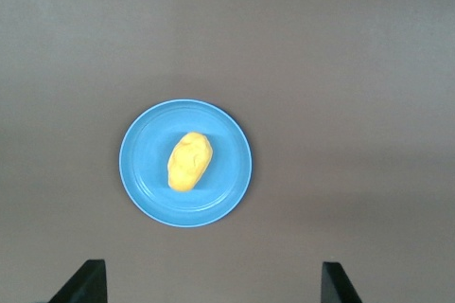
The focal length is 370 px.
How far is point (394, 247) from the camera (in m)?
0.61
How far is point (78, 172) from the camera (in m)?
0.58
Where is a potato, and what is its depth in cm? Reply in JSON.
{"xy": [192, 153], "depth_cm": 51.2}
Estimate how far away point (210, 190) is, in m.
0.58
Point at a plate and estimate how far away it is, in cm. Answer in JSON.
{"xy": [151, 137], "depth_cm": 56.2}
